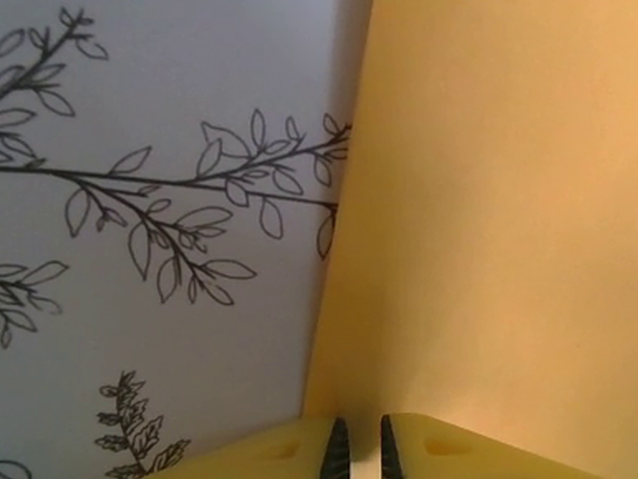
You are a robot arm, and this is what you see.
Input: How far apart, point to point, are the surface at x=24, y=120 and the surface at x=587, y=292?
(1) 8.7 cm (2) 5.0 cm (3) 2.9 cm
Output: (1)
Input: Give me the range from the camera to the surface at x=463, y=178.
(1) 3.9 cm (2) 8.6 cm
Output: (2)
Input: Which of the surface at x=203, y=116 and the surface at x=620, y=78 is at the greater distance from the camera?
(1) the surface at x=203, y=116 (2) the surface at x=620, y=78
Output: (2)
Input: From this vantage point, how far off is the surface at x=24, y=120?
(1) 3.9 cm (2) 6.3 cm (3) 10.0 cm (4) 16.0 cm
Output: (2)
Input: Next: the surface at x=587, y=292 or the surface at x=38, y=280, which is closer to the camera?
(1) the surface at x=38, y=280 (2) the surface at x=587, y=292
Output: (1)
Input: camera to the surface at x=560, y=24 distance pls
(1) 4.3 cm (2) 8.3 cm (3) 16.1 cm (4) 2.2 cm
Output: (2)
